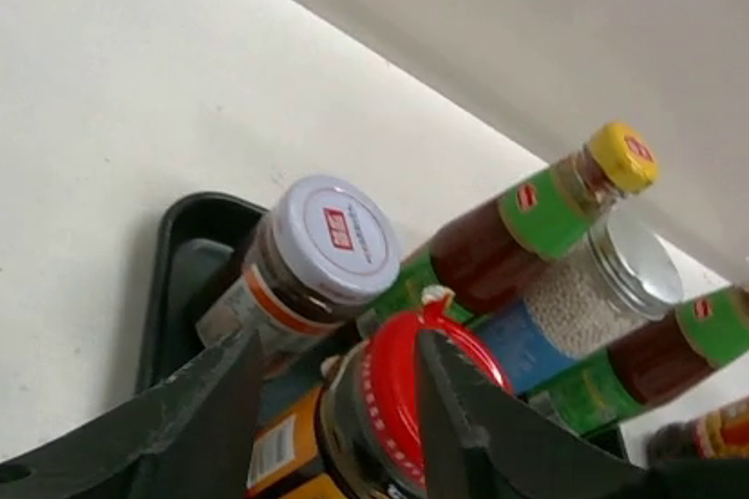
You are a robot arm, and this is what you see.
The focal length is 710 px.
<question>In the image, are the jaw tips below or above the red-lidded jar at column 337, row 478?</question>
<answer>The jaw tips appear above the red-lidded jar at column 337, row 478 in the image.</answer>
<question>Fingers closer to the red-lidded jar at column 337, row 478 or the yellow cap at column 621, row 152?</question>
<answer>The answer is the red-lidded jar.</answer>
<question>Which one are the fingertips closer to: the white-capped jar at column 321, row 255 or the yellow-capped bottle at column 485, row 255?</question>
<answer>Looks like the white-capped jar.</answer>
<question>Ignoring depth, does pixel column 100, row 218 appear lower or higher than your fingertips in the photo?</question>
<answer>In the photo, pixel column 100, row 218 appears higher than the fingertips.</answer>
